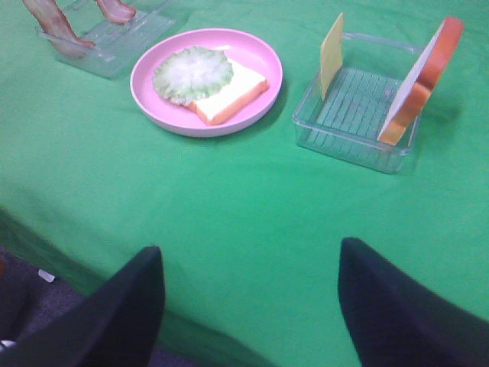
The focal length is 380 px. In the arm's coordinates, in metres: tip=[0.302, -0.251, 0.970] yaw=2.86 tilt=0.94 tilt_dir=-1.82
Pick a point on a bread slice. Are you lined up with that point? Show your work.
Bread slice: pixel (216, 108)
Going straight down, the gripper lands at: (250, 363)
Gap right in the image ≈ -0.039 m
Gap up in the image ≈ 0.289 m
Image right, in the arm's axes = (cos(yaw), sin(yaw)) = (cos(2.86), sin(2.86)) = (-0.961, 0.278)
Image up, in the arm's axes = (-sin(yaw), cos(yaw)) = (-0.278, -0.961)
Move = gap right · image right + gap up · image up = -0.039 · (-0.961, 0.278) + 0.289 · (-0.278, -0.961) = (-0.043, -0.289) m
New position = tip + move = (0.302, -0.251) + (-0.043, -0.289) = (0.259, -0.540) m
Distance to move = √((-0.043)² + (-0.289)²) = 0.292 m
Lined up (within 0.02 m)? 0.292 ≥ 0.02, so no
